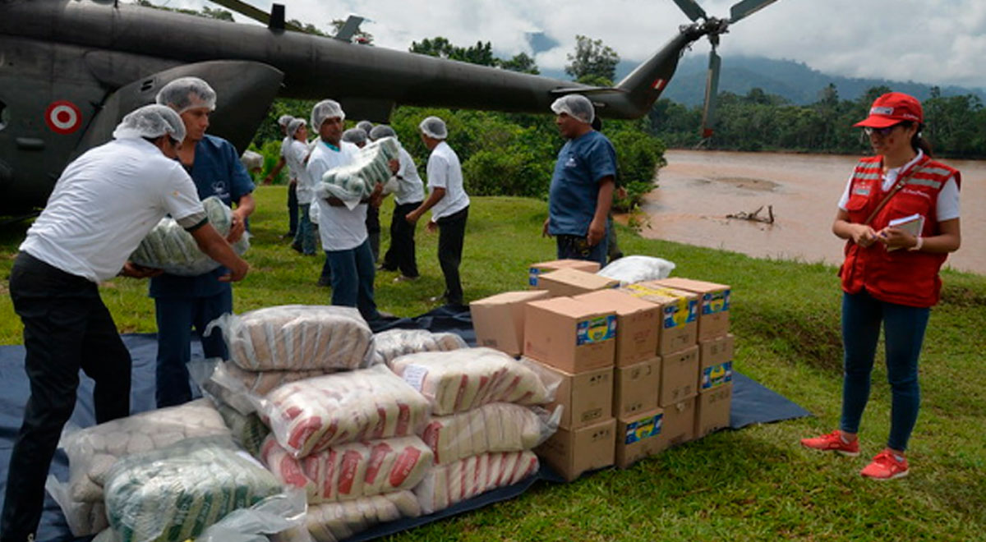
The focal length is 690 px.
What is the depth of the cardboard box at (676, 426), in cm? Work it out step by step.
Edges: (694, 397), (664, 448)
Real size: about 29.6 cm
Size in the image = sqrt((694 - 664)^2 + (448 - 397)^2) = 59 px
Distance = focal length * real size / size in the image = 690 * 29.6 / 59 = 346.2 cm
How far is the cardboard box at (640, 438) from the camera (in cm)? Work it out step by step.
Edges: (662, 409), (617, 467)
Real size: about 34.0 cm
Size in the image = sqrt((662 - 617)^2 + (467 - 409)^2) = 73 px
Distance = focal length * real size / size in the image = 690 * 34.0 / 73 = 321.4 cm
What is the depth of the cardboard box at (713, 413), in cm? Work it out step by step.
Edges: (730, 382), (695, 438)
Real size: about 34.3 cm
Size in the image = sqrt((730 - 695)^2 + (438 - 382)^2) = 66 px
Distance = focal length * real size / size in the image = 690 * 34.3 / 66 = 358.6 cm
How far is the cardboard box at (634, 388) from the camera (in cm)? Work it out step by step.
Edges: (659, 358), (617, 418)
Real size: about 34.0 cm
Size in the image = sqrt((659 - 617)^2 + (418 - 358)^2) = 73 px
Distance = focal length * real size / size in the image = 690 * 34.0 / 73 = 321.4 cm
